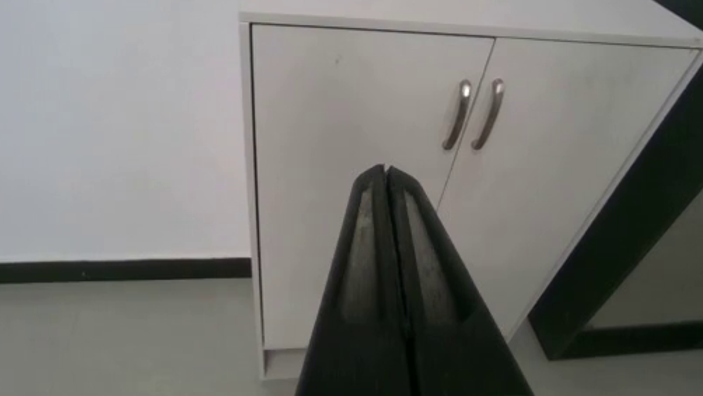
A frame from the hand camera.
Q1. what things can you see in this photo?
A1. cabinet, handles, gripper, wall, baseboard, floor

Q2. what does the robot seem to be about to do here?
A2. probably open a cabinet door

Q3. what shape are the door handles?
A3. slightly curved bars

Q4. Which object lies further away from the lens, the white cabinet seen at x=366, y=126 or the spot at x=269, y=28?
A4. The white cabinet seen at x=366, y=126.

Q5. depth of the spot at x=541, y=358
Roughly is fine. Write numbers in words.
A5. One hundred two centimetres.

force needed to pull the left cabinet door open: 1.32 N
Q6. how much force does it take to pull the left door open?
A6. it takes 1.32 N to pull the left door open.

